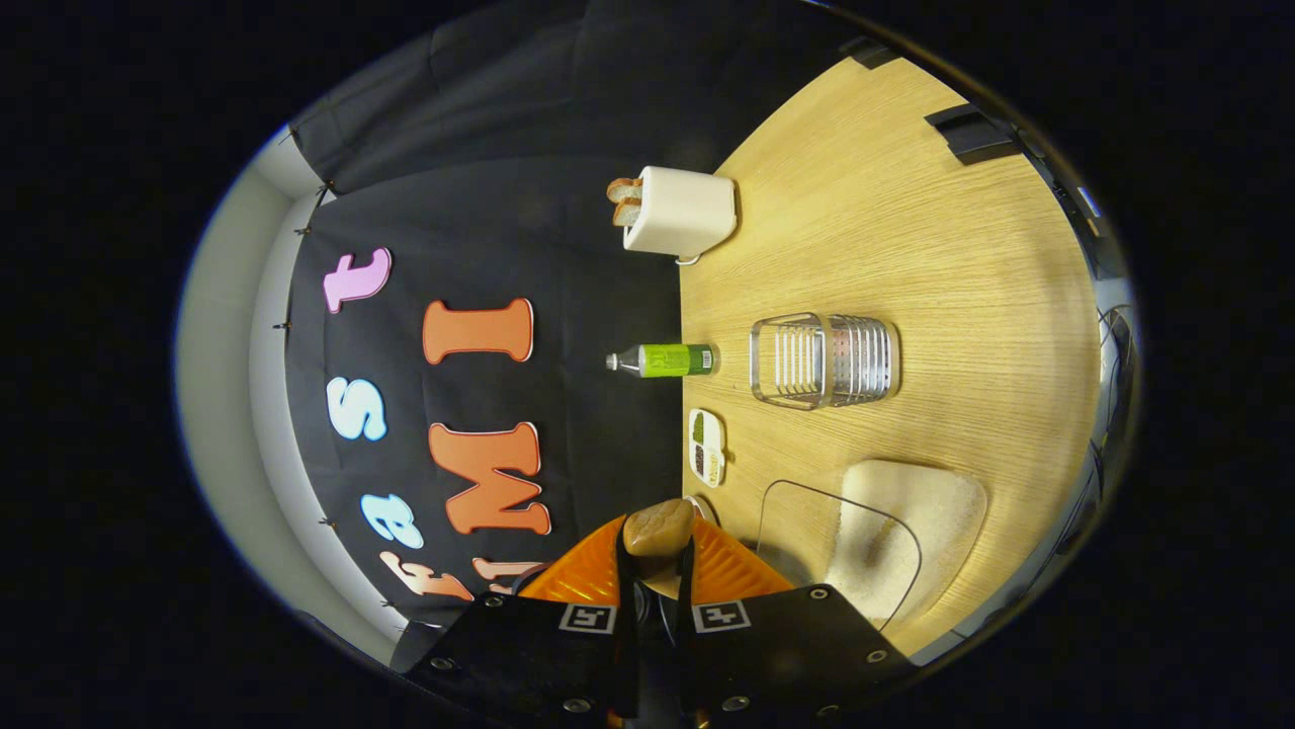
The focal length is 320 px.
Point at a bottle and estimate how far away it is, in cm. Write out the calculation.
Pixel: (650, 360)
Edges: (606, 360), (715, 360)
Size in pixels = 715 − 606 = 109 px
Real size ≈ 19.5 cm
Distance = focal length × real size / size in pixels = 320 × 19.5 / 109 = 57.2 cm
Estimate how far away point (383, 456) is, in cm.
65.1
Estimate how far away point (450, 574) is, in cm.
70.3
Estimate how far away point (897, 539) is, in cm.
18.0
